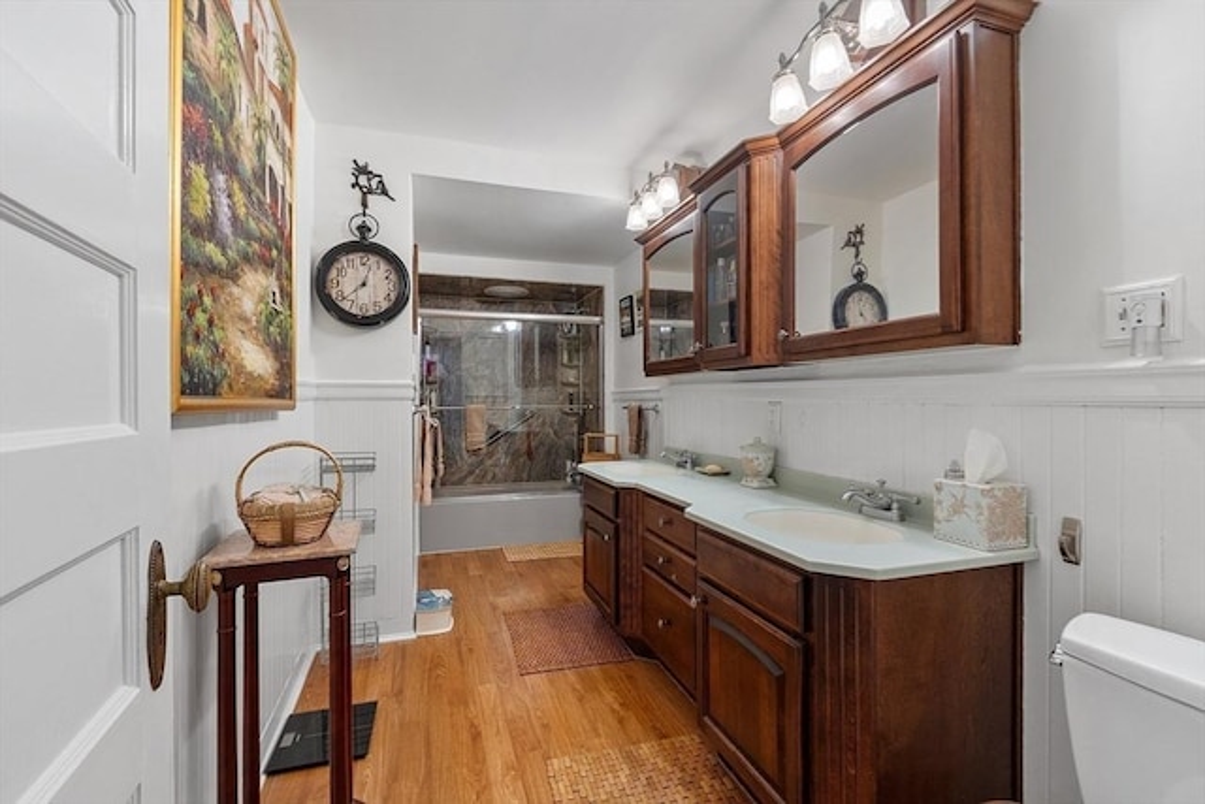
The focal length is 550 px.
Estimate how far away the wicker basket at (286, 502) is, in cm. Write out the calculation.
Edges: (234, 494), (343, 494)
Physical size ≈ 25.3 cm
Size in pixels = 343 − 234 = 109 px
Distance = focal length × physical size / size in pixels = 550 × 25.3 / 109 = 127.7 cm
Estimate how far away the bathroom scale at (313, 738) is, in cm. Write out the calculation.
Edges: (265, 774), (377, 702)
Physical size ≈ 46.0 cm
Size in pixels = √((377 − 265)² + (774 − 702)²) = 133 px
Distance = focal length × physical size / size in pixels = 550 × 46.0 / 133 = 190.2 cm
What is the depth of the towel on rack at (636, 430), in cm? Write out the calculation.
Edges: (636, 404), (637, 457)
Physical size ≈ 34.6 cm
Size in pixels = √((637 − 636)² + (457 − 404)²) = 53 px
Distance = focal length × physical size / size in pixels = 550 × 34.6 / 53 = 359.1 cm
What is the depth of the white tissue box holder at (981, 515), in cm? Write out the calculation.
Edges: (933, 515), (1029, 515)
Physical size ≈ 22.4 cm
Size in pixels = 1029 − 933 = 96 px
Distance = focal length × physical size / size in pixels = 550 × 22.4 / 96 = 128.3 cm
